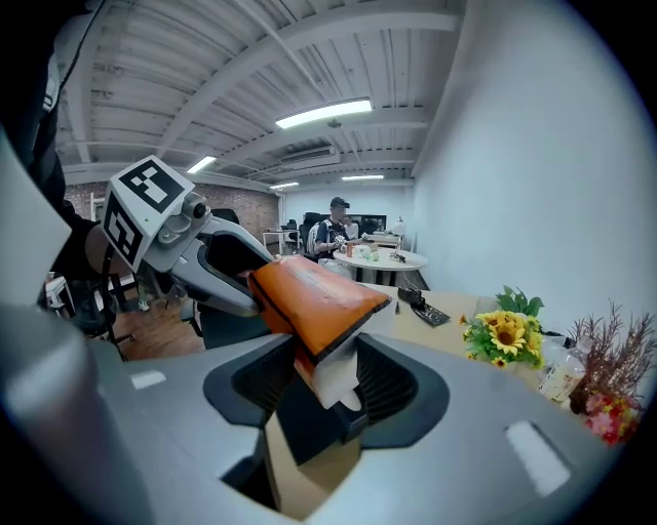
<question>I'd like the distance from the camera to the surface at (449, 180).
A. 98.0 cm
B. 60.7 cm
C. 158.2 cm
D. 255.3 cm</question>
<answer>C</answer>
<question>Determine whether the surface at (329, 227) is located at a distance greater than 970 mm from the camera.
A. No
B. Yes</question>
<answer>B</answer>
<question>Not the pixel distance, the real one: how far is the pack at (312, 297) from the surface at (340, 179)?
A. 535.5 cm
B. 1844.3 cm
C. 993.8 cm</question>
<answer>A</answer>
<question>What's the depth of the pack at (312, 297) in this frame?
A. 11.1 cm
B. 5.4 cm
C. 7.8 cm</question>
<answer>A</answer>
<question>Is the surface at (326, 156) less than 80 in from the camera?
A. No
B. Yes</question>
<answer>A</answer>
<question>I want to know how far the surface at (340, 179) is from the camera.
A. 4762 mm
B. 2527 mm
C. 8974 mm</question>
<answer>A</answer>
